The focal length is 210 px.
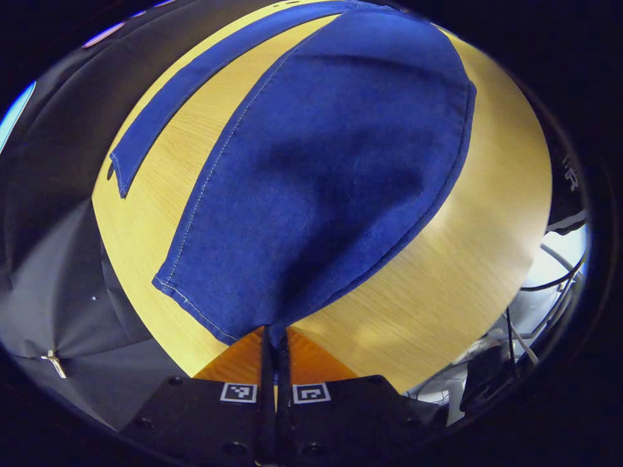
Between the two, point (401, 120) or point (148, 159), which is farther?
point (148, 159)

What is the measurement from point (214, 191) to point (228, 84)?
6.61 inches

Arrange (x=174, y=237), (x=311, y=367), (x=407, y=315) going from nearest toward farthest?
(x=311, y=367)
(x=407, y=315)
(x=174, y=237)

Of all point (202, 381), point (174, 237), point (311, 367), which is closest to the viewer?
point (202, 381)

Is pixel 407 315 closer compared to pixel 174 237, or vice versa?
pixel 407 315

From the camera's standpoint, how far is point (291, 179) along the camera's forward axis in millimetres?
143

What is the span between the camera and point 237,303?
0.153 metres

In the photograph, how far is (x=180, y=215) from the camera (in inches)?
7.29

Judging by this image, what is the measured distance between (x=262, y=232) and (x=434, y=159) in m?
0.135

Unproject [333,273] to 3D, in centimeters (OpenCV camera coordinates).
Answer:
(1.5, 2.9, 13.1)

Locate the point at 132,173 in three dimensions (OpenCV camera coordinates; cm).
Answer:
(-28.7, -11.8, 23.3)

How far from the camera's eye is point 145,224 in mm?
211

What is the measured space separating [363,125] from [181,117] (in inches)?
9.79

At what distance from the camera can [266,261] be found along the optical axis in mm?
147

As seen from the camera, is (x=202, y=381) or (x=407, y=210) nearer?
(x=202, y=381)

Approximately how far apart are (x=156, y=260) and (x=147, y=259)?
26 millimetres

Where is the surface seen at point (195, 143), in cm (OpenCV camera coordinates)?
(-12.6, -11.8, 18.6)

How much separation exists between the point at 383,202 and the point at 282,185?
0.071 metres

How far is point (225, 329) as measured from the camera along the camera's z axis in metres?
0.156

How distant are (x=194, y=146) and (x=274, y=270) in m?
0.179

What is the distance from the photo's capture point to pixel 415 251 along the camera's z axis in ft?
0.393

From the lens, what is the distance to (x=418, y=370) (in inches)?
4.31

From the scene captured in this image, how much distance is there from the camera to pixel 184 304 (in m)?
0.175
